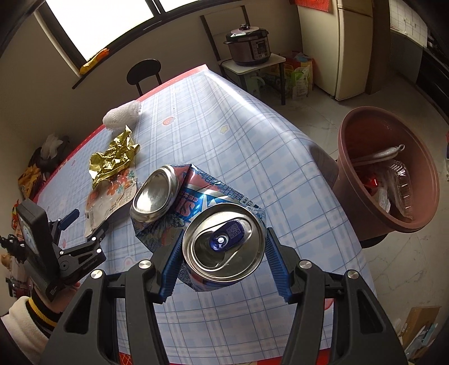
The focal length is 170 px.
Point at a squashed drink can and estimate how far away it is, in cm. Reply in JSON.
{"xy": [196, 221], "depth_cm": 10.1}
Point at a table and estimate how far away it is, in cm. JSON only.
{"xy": [238, 146], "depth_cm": 22.0}
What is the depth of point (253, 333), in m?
0.126
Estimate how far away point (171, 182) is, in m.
0.124
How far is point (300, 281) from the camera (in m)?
0.065
